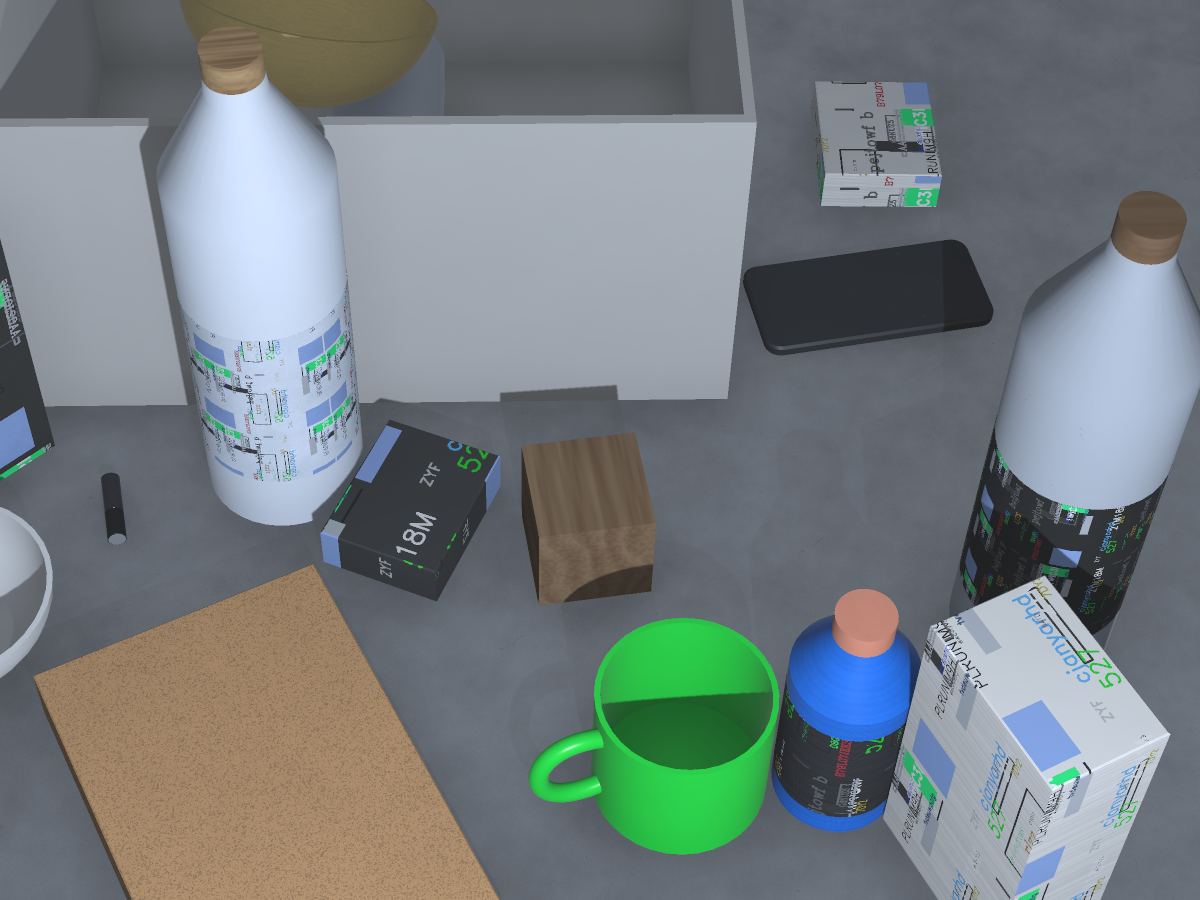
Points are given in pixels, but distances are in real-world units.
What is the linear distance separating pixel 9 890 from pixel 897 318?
0.609 metres

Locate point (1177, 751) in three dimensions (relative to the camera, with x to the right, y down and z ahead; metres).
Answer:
(0.303, 0.158, 1.172)

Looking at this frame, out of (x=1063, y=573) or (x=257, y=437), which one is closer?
(x=1063, y=573)

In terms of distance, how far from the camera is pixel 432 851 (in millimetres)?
1083

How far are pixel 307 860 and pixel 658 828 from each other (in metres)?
0.173

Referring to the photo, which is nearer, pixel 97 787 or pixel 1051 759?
pixel 1051 759

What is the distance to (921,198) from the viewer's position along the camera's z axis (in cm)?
141.3

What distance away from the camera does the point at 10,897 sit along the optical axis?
1.103 meters

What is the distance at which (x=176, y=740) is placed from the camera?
1.119 m

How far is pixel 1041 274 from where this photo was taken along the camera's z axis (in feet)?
4.546

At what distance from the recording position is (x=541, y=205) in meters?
1.186

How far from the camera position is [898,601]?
4.028 ft

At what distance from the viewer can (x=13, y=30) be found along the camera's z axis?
1207 millimetres

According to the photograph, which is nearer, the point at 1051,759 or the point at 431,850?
the point at 1051,759

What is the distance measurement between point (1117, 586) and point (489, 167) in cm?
38.9

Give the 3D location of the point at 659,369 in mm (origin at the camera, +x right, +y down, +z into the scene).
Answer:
(34, -47, 1293)

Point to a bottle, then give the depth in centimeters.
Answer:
(844, 714), 105.6 centimeters

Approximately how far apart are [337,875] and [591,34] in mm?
638

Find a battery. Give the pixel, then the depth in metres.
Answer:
(113, 508), 1.242 metres
